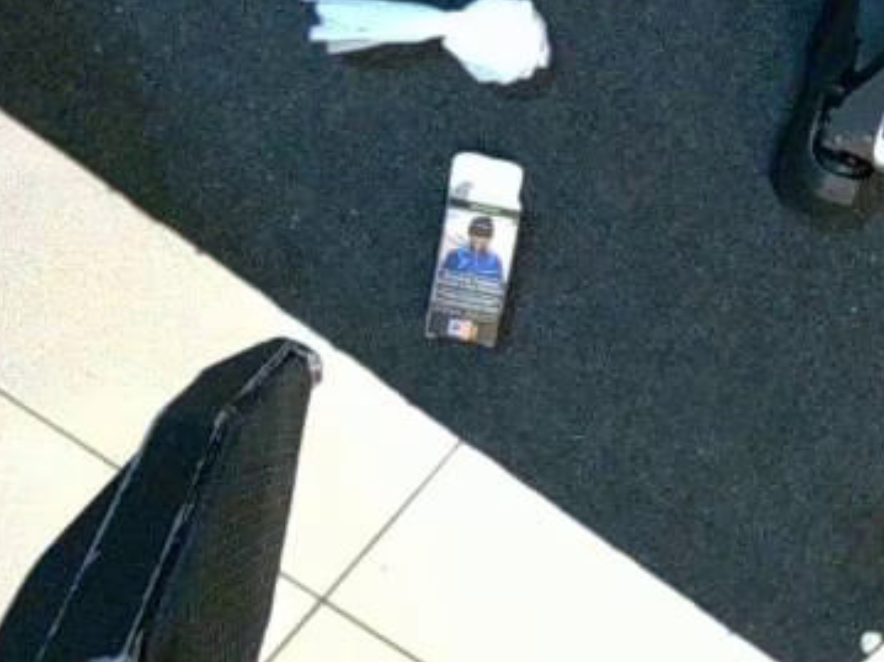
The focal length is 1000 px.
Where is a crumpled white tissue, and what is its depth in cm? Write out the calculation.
Position in the image: (464, 33)
Opposite edges: (311, 39), (547, 39)
Size in pixels = 547 − 311 = 236 px
True size ≈ 14.8 cm
Distance from the camera = focal length × true size / size in pixels = 1000 × 14.8 / 236 = 62.7 cm
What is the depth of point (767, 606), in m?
0.754
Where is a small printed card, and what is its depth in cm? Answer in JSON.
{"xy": [474, 249], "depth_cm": 65.0}
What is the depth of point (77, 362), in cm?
69.9
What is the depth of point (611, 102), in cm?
63.6
